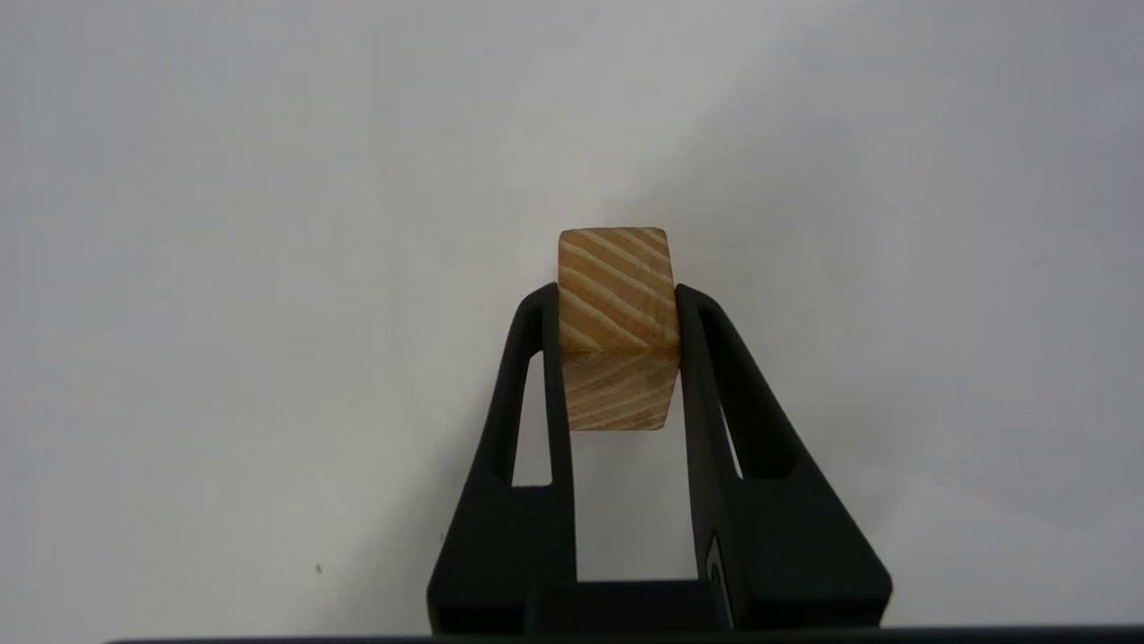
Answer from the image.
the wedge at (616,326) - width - 1.0 inches
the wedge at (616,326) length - 1.9 inches
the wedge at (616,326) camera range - 4.7 inches
